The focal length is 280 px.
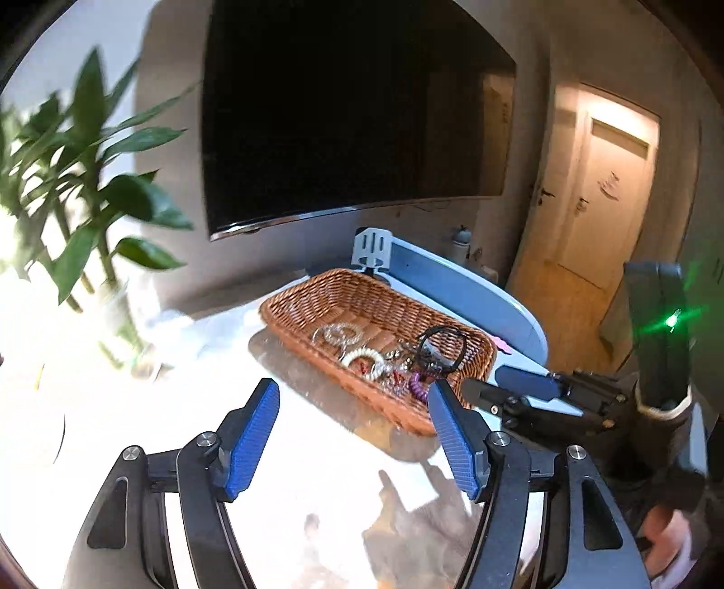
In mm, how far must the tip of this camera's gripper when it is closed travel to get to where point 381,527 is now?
190

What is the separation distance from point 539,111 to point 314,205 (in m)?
1.47

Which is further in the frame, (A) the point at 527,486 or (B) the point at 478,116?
(B) the point at 478,116

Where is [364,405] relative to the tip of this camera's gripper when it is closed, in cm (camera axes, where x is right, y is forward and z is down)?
(1.1, 19.8, 8.3)

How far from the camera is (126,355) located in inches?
11.05

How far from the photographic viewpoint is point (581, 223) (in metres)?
2.42

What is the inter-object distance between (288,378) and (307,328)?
9.3 cm

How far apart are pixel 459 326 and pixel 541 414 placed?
0.28 meters

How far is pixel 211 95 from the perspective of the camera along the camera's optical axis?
0.730 ft

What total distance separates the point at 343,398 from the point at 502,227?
1.26 metres

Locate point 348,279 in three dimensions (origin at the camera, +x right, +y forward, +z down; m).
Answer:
(-0.013, 0.472, -0.051)

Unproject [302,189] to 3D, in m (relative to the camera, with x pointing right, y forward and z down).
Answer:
(-0.080, 0.377, -0.175)

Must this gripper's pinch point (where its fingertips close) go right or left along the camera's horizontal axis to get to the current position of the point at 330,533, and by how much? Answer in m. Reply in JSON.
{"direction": "left", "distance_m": 0.024}

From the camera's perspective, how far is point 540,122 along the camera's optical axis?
40.35 inches

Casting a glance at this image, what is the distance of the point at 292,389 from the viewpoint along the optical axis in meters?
0.34

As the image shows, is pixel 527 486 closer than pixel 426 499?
Yes

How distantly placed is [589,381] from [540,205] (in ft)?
5.33

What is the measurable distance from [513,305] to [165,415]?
0.55 m

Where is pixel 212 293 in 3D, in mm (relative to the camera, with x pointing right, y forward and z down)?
(-258, 454, -28)

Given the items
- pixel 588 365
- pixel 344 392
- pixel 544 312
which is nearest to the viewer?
pixel 344 392

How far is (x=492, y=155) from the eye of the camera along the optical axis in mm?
703

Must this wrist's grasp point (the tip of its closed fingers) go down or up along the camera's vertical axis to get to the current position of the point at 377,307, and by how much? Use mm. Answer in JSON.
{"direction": "up", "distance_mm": 37}

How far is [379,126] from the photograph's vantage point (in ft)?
1.32

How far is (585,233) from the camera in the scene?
2.43 metres

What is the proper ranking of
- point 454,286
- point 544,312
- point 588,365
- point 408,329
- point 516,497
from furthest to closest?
point 544,312 → point 588,365 → point 454,286 → point 408,329 → point 516,497

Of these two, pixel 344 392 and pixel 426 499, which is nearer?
pixel 426 499

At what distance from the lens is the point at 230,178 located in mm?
298
